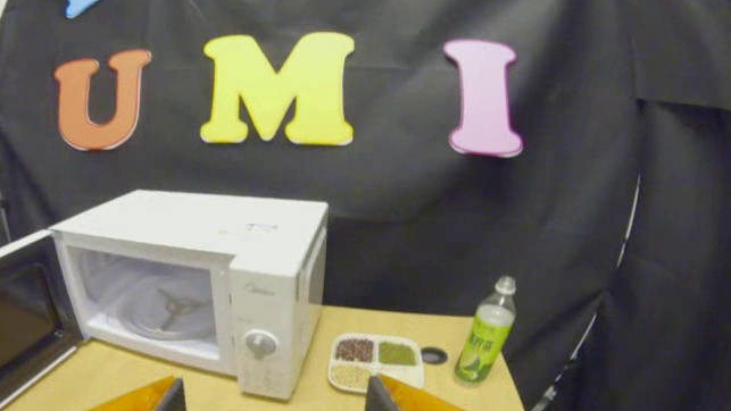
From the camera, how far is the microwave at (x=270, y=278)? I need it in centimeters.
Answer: 38 cm
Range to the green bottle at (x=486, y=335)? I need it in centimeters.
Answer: 50 cm
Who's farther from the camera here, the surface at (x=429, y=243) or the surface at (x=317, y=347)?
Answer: the surface at (x=429, y=243)
